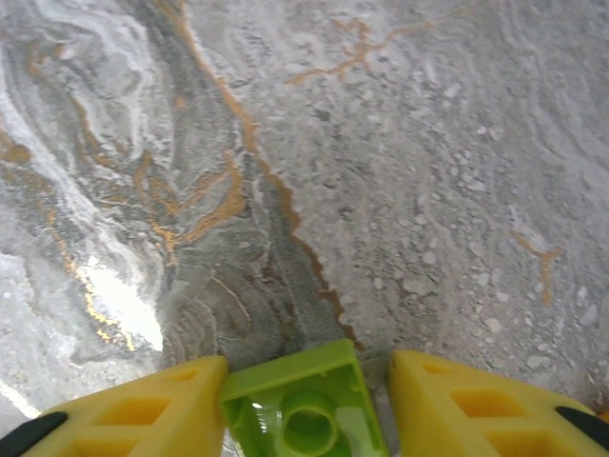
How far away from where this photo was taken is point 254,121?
82 mm

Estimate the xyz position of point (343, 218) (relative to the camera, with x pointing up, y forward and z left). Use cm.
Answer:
(0.2, 8.6, -0.9)

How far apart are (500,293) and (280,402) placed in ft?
0.19

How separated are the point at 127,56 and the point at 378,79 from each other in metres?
0.06

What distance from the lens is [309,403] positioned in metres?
0.08

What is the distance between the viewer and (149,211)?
0.282 feet

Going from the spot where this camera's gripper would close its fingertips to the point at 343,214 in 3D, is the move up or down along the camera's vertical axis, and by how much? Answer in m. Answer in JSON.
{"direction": "up", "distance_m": 0.039}

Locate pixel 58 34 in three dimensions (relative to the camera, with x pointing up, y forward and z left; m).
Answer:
(0.041, 0.079, 0.053)

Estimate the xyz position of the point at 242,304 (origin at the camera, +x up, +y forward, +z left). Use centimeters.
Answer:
(-1.8, 9.0, 1.5)

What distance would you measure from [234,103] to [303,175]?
2.2cm

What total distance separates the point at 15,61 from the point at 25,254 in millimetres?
43

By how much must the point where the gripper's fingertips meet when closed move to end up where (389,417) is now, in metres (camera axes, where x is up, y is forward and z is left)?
(-0.014, 0.003, -0.021)

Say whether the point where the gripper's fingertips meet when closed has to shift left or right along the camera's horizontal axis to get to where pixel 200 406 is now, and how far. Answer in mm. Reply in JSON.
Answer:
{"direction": "left", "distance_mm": 21}

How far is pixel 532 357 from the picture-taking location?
0.307 ft

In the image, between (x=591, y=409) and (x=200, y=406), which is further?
(x=591, y=409)

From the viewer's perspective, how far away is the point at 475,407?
72 millimetres

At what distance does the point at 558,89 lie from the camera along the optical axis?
3.20 inches

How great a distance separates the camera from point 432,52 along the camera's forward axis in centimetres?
8.0

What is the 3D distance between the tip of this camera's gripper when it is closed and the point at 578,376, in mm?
69

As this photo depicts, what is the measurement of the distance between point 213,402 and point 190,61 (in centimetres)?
7.3

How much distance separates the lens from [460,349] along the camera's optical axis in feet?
0.30

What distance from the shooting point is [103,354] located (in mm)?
93

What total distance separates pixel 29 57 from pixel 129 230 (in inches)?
1.67

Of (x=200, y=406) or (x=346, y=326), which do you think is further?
(x=346, y=326)
